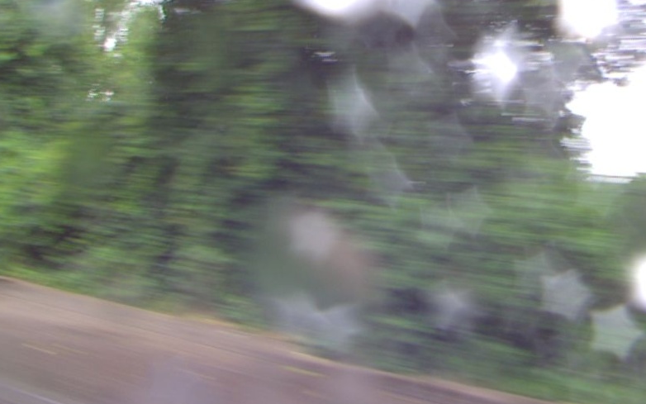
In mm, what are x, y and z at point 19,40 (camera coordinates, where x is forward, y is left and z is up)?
(17371, 6045, 3115)

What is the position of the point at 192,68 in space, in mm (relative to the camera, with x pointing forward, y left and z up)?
(11296, 1721, 1711)

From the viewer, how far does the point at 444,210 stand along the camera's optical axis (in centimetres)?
911

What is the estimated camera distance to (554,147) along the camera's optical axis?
33.0 ft

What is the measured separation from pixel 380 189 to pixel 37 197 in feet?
20.3

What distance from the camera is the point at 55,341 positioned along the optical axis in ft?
27.9

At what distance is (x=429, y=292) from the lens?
8886 mm

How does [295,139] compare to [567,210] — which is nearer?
[567,210]

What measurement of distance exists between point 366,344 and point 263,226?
2742 millimetres

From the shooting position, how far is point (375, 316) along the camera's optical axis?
340 inches

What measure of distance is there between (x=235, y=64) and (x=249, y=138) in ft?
4.12

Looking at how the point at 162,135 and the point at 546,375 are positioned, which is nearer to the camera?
the point at 546,375

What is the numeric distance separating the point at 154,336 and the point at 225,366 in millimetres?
1586

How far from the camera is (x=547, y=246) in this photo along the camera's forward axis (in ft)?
27.3

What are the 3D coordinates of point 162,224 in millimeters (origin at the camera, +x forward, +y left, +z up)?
(12499, 2359, -330)

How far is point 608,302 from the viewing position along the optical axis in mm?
8641

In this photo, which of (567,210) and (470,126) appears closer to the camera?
(567,210)

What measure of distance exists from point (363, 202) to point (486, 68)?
2.34 metres

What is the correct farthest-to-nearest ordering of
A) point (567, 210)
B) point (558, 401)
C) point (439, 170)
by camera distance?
point (439, 170)
point (567, 210)
point (558, 401)

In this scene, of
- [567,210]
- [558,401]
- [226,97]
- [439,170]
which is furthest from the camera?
[226,97]

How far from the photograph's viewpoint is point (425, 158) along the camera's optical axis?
374 inches

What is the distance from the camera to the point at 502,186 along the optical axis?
921 centimetres

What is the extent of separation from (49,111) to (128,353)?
10806 millimetres
